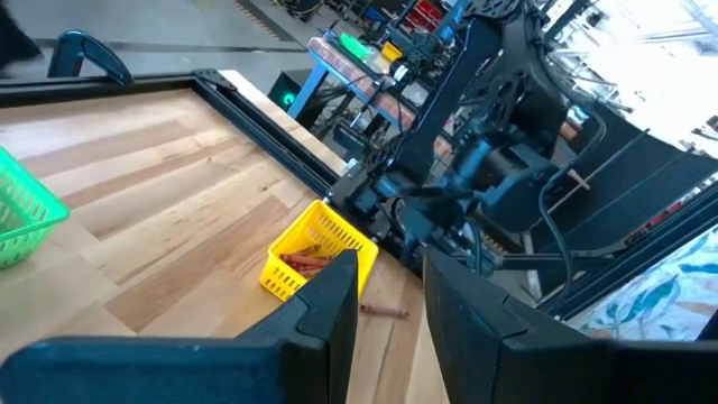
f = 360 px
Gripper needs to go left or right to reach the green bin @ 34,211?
Left.
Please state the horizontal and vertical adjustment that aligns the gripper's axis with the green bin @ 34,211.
Left 26.6 centimeters; down 4.5 centimeters.
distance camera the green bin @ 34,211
28.1 centimeters.
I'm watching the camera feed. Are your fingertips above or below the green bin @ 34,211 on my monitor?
Below.
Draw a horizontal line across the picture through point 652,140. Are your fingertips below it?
Yes.
